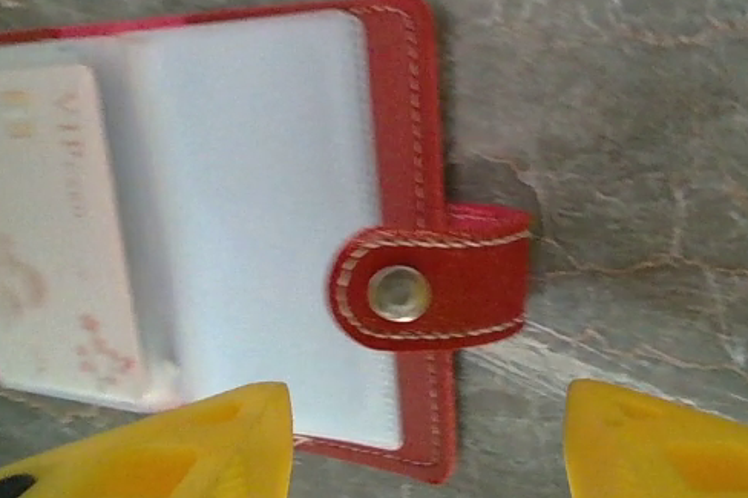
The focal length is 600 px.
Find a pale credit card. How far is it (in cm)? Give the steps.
Location: (22, 134)
Opposite edges: (10, 67), (69, 394)
Span in the image = √((69 - 10)² + (394 - 67)²) = 332 px
Actual span ≈ 9.0 cm
Distance = focal length × actual span / span in the image = 600 × 9.0 / 332 = 16.3 cm
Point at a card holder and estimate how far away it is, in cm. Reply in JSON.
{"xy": [287, 245], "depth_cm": 13.4}
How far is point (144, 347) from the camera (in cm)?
15.3
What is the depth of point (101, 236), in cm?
14.8
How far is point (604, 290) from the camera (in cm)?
11.4
